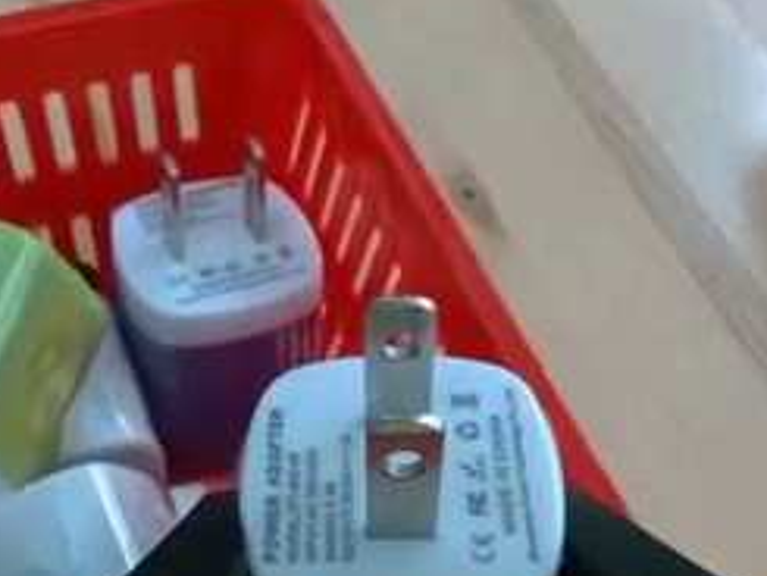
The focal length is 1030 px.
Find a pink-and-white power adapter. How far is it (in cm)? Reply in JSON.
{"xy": [399, 477], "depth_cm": 9.1}
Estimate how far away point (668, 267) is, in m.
0.212
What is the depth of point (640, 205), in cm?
22.0
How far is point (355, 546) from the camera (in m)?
0.092
